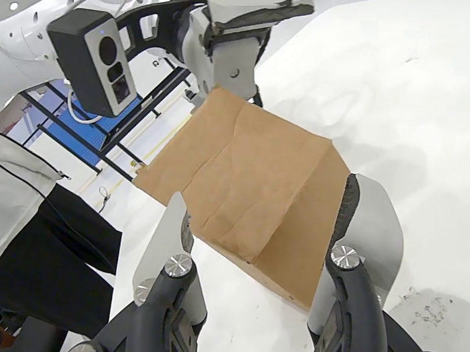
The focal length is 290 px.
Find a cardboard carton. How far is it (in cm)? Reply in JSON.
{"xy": [261, 184], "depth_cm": 15.7}
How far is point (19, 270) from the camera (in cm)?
65.9
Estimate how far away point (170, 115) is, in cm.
315.3
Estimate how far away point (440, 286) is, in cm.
15.0
